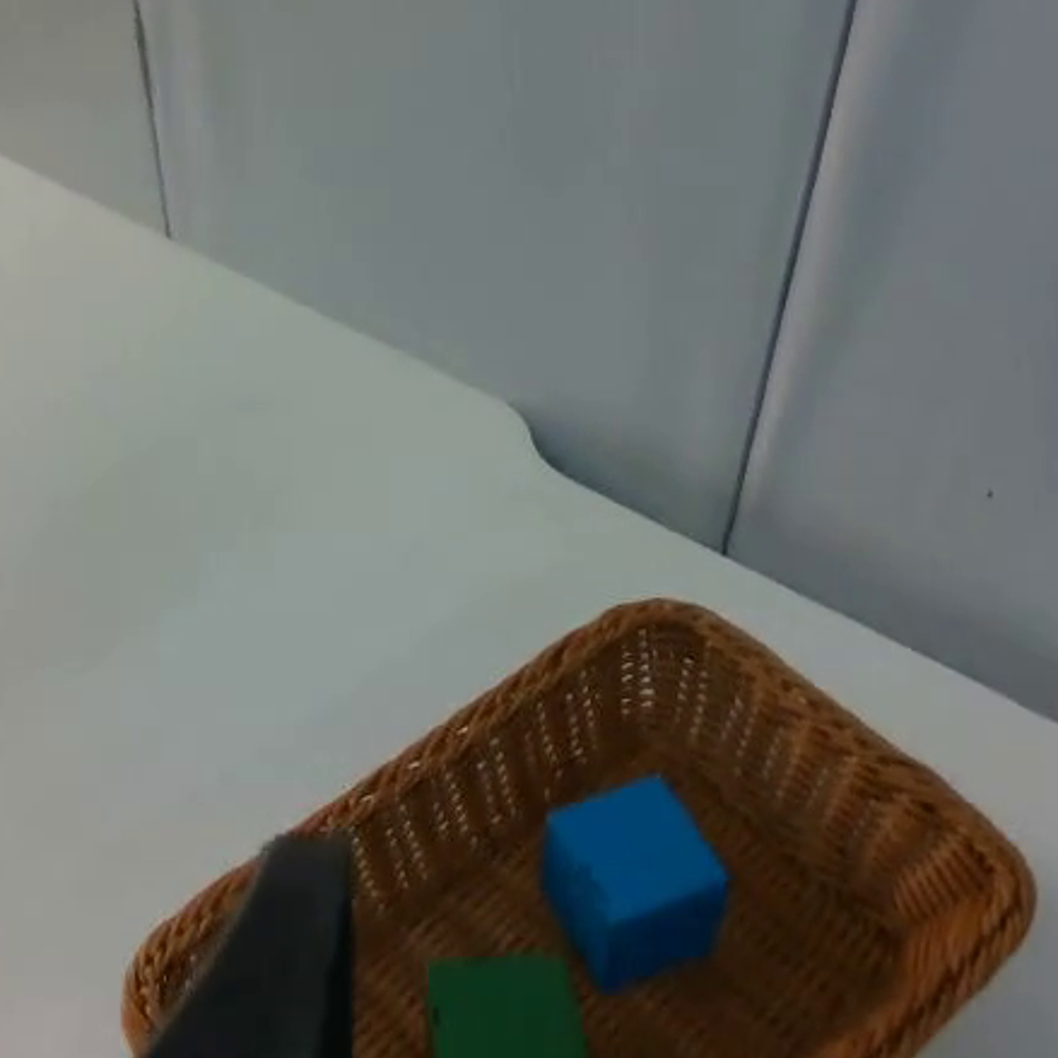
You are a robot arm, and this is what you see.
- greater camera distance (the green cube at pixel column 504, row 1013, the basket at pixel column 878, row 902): basket
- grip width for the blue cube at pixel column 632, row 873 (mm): 65
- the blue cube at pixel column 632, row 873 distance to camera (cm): 53.7
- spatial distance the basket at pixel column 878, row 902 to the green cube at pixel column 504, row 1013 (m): 0.172
